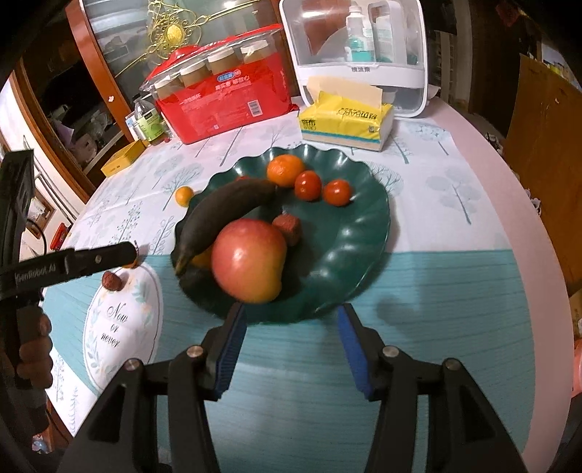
proximity winner point (138, 96) vs point (162, 365): point (162, 365)
point (264, 142)/point (159, 396) farther from lens: point (264, 142)
depth reading for point (381, 352): 3 inches
direct distance point (264, 142)–point (381, 352): 15 inches
point (364, 178) depth: 9 inches
point (302, 419) camera depth: 5 inches
point-to-point distance point (364, 178)–point (302, 419): 9 inches
